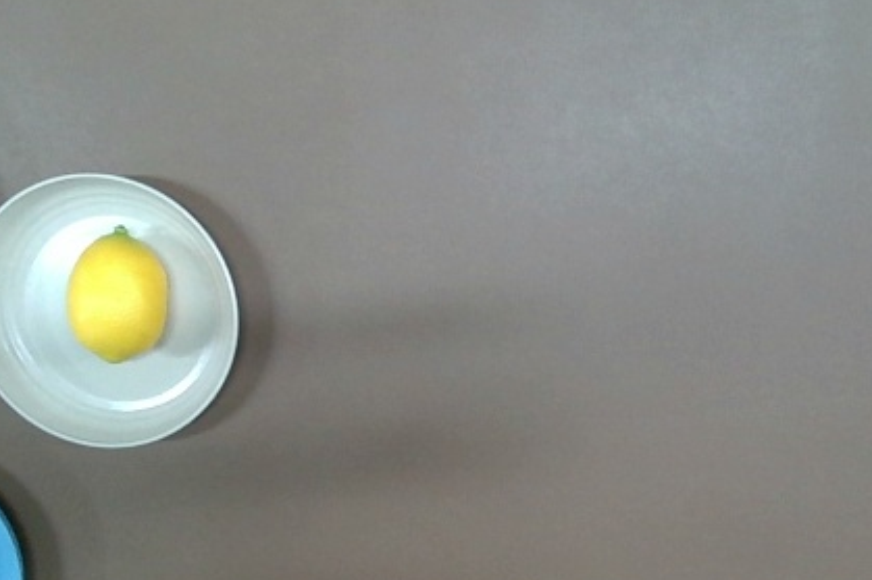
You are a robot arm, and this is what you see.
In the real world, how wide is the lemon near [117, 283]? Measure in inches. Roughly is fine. 3in
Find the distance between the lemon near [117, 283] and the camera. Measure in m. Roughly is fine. 0.53m
